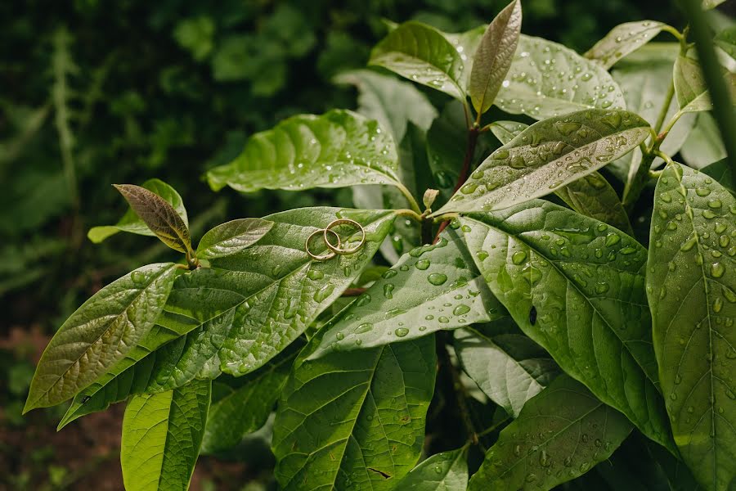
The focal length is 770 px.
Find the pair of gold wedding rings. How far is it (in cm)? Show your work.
Pixel: (334, 234)
Opposite edges: (307, 250), (364, 229)
Apparent size = √((364 - 307)² + (250 - 229)²) = 61 px
Actual size ≈ 3.2 cm
Depth = focal length × actual size / apparent size = 770 × 3.2 / 61 = 40.4 cm
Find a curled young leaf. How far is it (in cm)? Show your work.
Pixel: (158, 216)
Opposite edges: (114, 184), (190, 248)
Apparent size = √((190 - 114)² + (248 - 184)²) = 99 px
Actual size ≈ 5.2 cm
Depth = focal length × actual size / apparent size = 770 × 5.2 / 99 = 40.4 cm
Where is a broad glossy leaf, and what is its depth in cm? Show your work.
Pixel: (576, 300)
Opposite edges: (507, 209), (671, 448)
Apparent size = √((671 - 507)² + (448 - 209)²) = 290 px
Actual size ≈ 14.3 cm
Depth = focal length × actual size / apparent size = 770 × 14.3 / 290 = 38.0 cm
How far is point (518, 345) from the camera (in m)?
0.448
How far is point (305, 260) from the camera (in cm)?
39.9
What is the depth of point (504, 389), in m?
0.434
